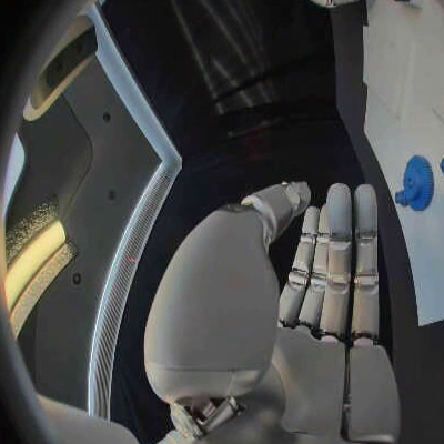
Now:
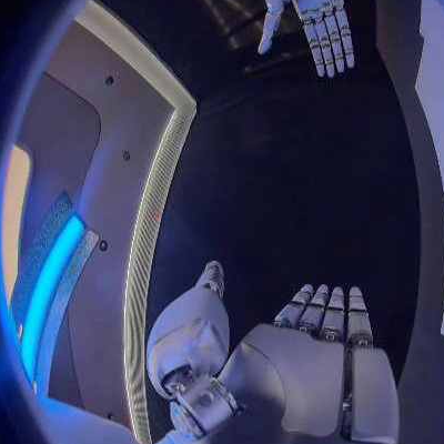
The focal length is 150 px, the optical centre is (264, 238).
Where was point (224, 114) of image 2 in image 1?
[206, 173]
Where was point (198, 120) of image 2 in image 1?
[182, 176]
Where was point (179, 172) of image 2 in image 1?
[159, 223]
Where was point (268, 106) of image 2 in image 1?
[246, 167]
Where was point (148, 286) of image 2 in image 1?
[117, 335]
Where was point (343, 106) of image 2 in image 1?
[312, 165]
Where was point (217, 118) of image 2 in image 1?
[199, 176]
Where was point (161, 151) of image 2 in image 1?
[144, 199]
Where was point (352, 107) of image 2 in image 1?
[320, 165]
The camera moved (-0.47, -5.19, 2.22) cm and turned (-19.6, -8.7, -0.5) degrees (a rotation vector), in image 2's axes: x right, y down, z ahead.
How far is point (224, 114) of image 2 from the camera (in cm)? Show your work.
Match in image 1: (206, 173)
Lens distortion: too large to triangulate
Estimated depth ≈ 103.6 cm
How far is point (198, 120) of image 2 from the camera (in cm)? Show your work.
Match in image 1: (182, 176)
Lens distortion: too large to triangulate
Estimated depth ≈ 125.8 cm
